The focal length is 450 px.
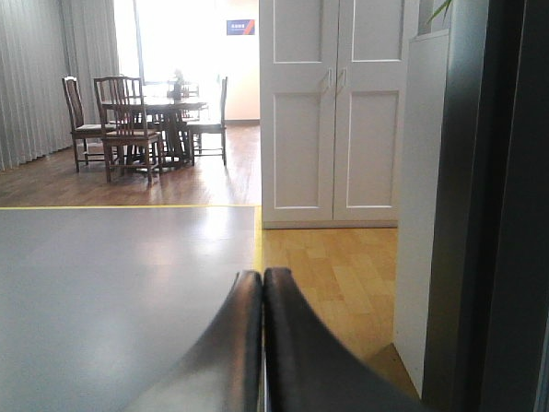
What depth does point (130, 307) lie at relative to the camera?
6.262ft

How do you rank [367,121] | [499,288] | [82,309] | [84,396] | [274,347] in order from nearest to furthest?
[274,347] < [499,288] < [84,396] < [82,309] < [367,121]

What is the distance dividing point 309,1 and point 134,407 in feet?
7.80

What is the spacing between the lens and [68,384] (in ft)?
4.75

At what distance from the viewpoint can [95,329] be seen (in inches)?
69.13

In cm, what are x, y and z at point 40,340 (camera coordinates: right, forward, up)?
(-87.5, 169.2, -50.2)

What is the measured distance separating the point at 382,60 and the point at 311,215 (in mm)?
894

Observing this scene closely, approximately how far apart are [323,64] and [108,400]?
1761 mm

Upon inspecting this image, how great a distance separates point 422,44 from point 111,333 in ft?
4.80

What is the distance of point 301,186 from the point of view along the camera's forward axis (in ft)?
8.15

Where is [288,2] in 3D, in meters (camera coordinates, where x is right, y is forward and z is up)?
(0.069, 2.191, 1.001)

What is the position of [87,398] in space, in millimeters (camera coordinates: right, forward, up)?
(-568, 1390, -585)

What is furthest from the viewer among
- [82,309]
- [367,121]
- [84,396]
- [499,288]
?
[367,121]

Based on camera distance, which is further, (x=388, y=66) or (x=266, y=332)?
(x=388, y=66)

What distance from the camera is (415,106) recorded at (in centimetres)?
129.7

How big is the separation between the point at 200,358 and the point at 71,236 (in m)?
2.91

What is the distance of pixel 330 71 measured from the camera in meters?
2.30

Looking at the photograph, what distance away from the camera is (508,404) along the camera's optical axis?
1.193 feet

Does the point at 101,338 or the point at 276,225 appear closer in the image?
the point at 101,338

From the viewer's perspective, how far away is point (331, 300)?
6.095 feet

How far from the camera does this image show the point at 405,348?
1451mm

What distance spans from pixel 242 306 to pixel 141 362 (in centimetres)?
162.6

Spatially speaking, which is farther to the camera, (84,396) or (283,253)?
(283,253)
